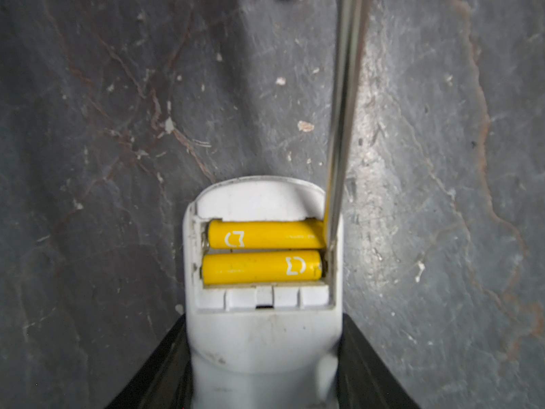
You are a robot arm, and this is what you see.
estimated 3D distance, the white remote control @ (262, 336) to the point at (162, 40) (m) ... 0.108
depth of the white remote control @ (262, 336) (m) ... 0.077
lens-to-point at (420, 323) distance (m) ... 0.103
